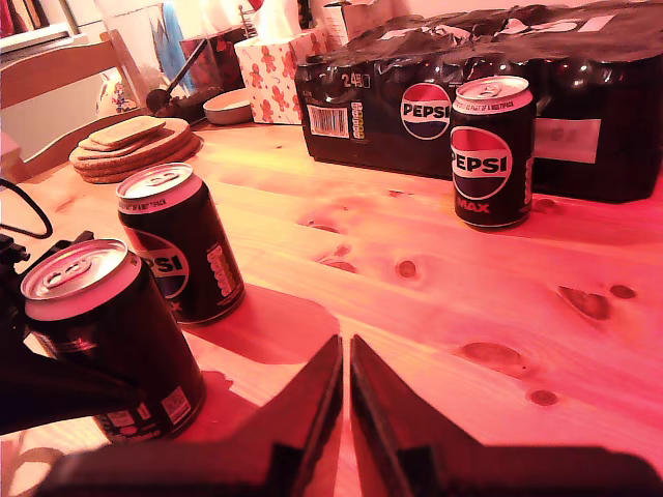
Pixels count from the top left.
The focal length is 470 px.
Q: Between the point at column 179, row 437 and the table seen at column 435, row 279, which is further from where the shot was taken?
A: The table seen at column 435, row 279.
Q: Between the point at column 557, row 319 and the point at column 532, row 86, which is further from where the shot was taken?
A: The point at column 532, row 86.
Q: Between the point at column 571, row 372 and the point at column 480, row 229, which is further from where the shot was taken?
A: The point at column 480, row 229.
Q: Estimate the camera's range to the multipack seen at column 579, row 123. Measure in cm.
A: 39.1 cm.
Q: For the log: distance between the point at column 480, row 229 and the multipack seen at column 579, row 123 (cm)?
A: 11.7 cm.
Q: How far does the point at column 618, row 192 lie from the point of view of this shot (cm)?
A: 40.5 cm.
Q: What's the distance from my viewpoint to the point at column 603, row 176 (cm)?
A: 40.3 cm.
